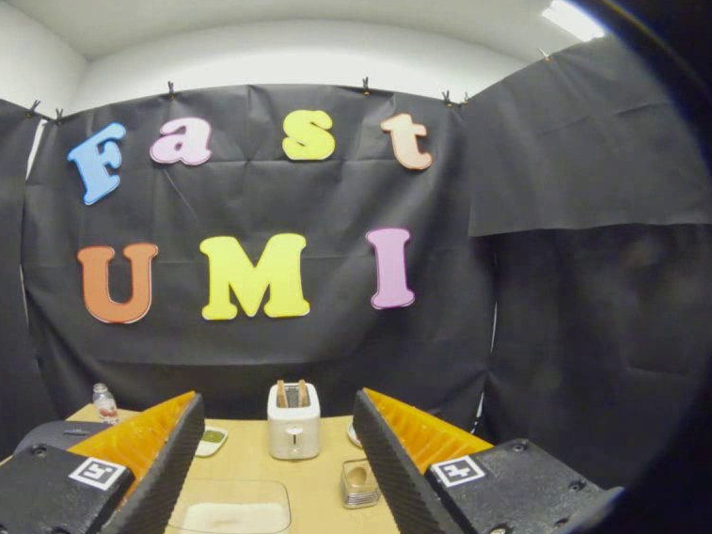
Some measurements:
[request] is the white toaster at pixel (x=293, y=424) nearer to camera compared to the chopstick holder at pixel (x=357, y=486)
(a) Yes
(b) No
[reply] b
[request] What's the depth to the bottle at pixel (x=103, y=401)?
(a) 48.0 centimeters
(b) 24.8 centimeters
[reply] a
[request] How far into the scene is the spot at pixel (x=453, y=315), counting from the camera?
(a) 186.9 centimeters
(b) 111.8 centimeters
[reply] b
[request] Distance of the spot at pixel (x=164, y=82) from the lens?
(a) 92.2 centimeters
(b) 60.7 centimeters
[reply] a
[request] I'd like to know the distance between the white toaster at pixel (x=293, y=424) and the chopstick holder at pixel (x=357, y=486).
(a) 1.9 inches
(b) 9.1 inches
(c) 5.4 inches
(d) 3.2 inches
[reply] b
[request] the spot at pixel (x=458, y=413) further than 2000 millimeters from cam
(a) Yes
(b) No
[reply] b
